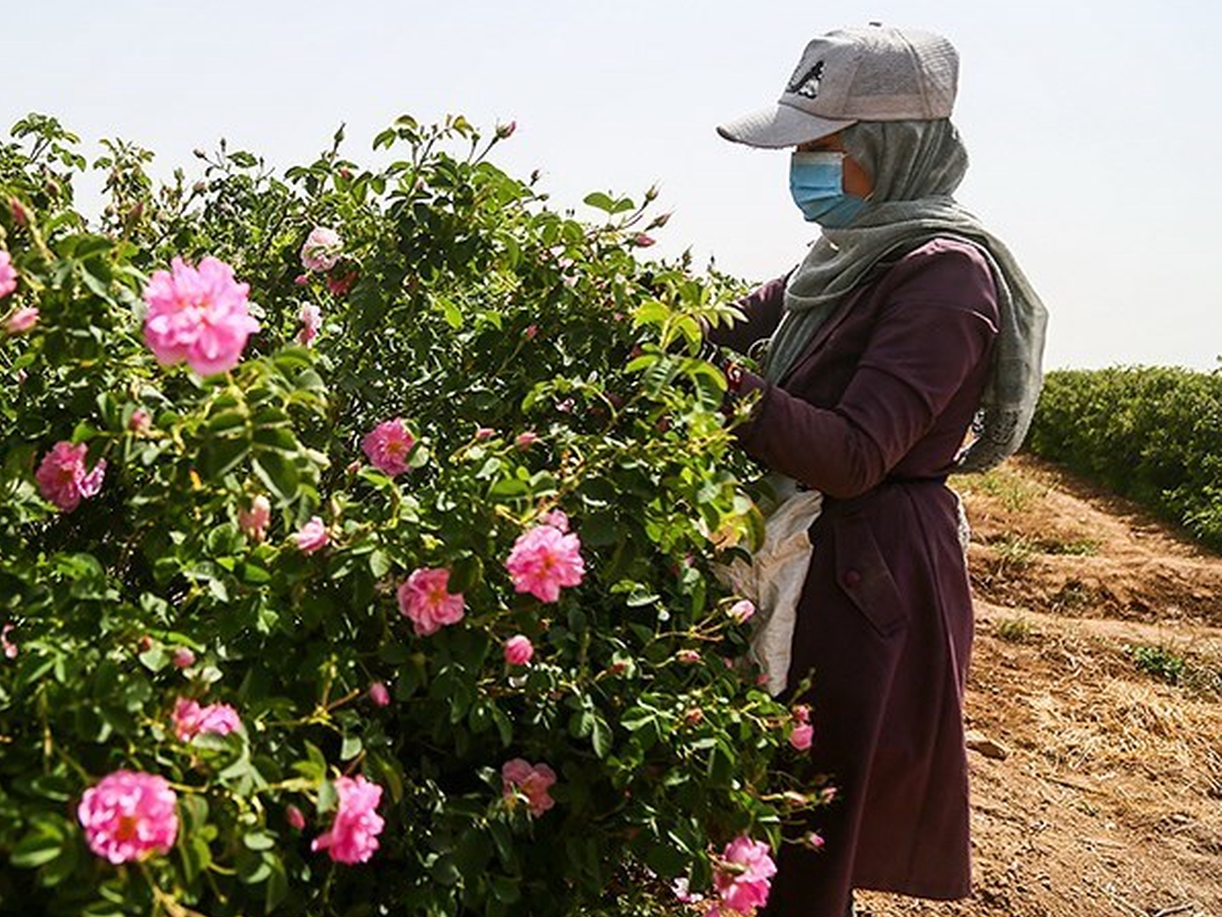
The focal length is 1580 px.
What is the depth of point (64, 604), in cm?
138.3
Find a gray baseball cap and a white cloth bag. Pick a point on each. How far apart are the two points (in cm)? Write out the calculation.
Gray baseball cap: pixel (856, 87), depth ≈ 180.9 cm
White cloth bag: pixel (778, 577), depth ≈ 177.7 cm
Offset in the image plane ≈ 56.6 cm
Depth offset = 180.9 - 177.7 = 3.2 cm
Total distance = √(offset in the image plane² + depth offset²) = √(56.6² + 3.2²) = 56.7 cm
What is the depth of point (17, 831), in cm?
128.1
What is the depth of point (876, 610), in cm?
175.6
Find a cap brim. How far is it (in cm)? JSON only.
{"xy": [780, 128], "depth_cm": 184.0}
